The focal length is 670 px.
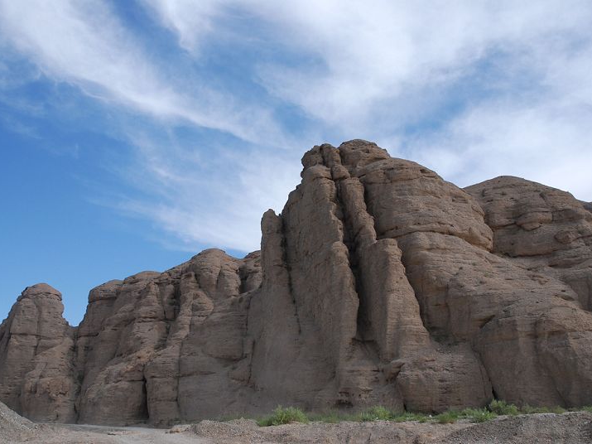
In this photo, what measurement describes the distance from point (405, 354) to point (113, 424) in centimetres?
1861

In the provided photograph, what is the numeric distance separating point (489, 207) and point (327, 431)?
1744cm

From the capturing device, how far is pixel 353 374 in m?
25.1

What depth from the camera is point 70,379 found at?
1678 inches

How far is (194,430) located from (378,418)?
5.84 metres

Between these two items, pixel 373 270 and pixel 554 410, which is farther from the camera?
pixel 373 270

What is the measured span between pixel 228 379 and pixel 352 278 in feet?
33.4

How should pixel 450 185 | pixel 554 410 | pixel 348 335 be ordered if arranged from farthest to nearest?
pixel 450 185
pixel 348 335
pixel 554 410

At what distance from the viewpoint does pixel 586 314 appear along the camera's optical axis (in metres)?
23.2

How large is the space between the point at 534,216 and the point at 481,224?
291cm

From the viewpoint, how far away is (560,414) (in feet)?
55.7

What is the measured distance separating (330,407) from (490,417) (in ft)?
25.2

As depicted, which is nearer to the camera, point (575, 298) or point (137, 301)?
point (575, 298)

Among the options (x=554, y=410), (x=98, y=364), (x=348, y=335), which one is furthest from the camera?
(x=98, y=364)

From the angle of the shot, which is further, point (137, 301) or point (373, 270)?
point (137, 301)

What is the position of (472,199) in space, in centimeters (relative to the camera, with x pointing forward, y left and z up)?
(3233, -854, 110)

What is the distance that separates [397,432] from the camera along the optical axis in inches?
712

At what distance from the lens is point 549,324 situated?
22187 mm

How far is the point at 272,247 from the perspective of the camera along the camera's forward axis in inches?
1307

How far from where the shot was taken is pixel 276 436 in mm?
19363

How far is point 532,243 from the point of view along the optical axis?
31.2m

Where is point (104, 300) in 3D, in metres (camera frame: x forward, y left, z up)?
(47.26, 13.50, -5.52)

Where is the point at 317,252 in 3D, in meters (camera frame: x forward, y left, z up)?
(30.51, -0.98, -1.38)
